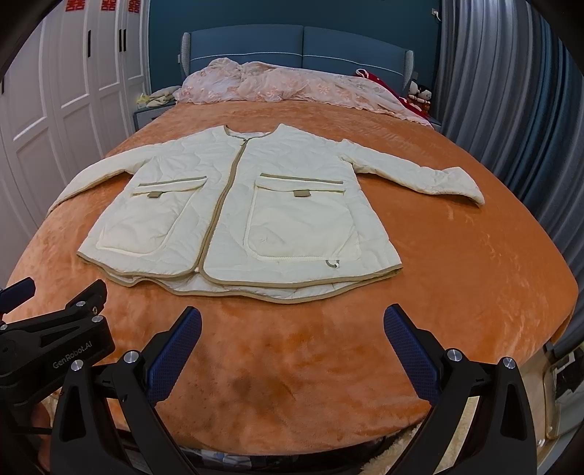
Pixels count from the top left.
Query: Next: the point at (320, 128) or the nightstand located at (148, 115), which is closer to the camera?
Result: The point at (320, 128) sits closer.
Query: I need the actual distance from the point at (320, 128) to the nightstand located at (148, 115), not the on-screen one. I need it in centimeters.
Result: Roughly 156.4 centimetres.
Query: How far is the point at (223, 90) beyond the point at (104, 173) as seen from the camera, in centimeters?
Result: The point at (223, 90) sits 65.2 centimetres further back.
Query: Tell me how far into the scene the point at (338, 65) sits, measured from the camera. I need it in centimeters.
Result: Maybe 132.5 centimetres.
Query: In three-dimensional space, how far apart are the point at (104, 173) and the point at (338, 65), in centimeters?
Result: About 173.2 centimetres apart.
Query: Guess how far the point at (431, 367) is from the lens. I need it in centimeters.
Result: I'd estimate 6.3 centimetres.
Query: closest to cam between the point at (385, 157) and the point at (236, 342)?
Result: It's the point at (236, 342).
Query: What's the as-the-crow-flies distance from the point at (385, 157) to the point at (236, 342), in centimeters?
Result: Estimated: 62.1 centimetres.
